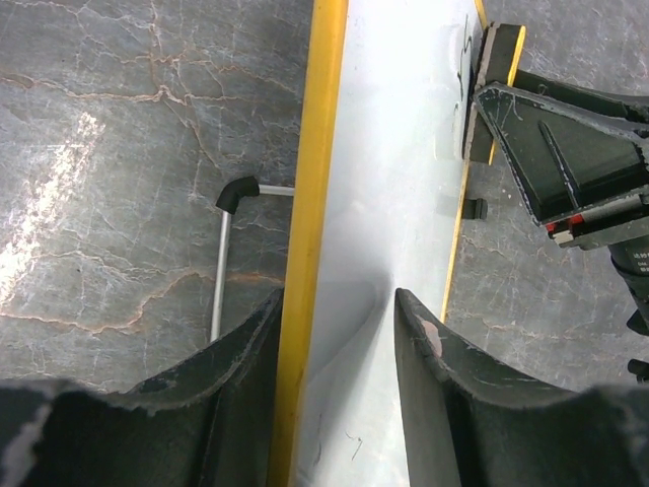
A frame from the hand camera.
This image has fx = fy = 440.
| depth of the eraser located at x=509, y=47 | 21.1 cm |
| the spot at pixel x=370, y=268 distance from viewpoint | 12.2 cm |
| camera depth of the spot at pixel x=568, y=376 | 38.4 cm |
